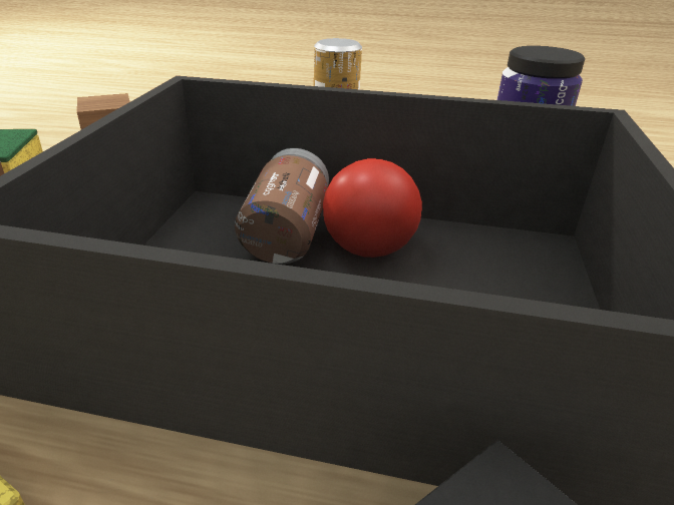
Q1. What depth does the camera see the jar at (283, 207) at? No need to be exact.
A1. 16in

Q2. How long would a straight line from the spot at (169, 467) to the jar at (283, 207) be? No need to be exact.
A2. 8in

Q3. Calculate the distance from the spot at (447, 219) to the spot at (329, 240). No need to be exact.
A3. 5in

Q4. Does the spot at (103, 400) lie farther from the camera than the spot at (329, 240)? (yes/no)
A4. no

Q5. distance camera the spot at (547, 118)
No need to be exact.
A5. 18in

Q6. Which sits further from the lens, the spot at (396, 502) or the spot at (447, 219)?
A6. the spot at (447, 219)

